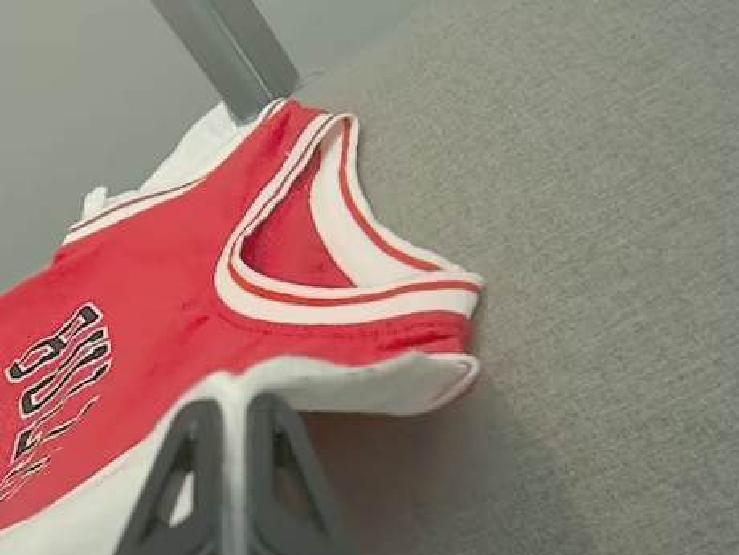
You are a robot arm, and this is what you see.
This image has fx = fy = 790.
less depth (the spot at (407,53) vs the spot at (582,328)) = spot at (582,328)
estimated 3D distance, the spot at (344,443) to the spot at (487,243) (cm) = 8.6
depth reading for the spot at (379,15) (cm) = 77.7
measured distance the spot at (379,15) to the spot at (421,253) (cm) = 54.6
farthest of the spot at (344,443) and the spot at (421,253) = spot at (421,253)
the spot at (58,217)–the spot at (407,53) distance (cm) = 50.9
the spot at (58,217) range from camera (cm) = 79.9
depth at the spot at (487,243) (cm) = 28.2
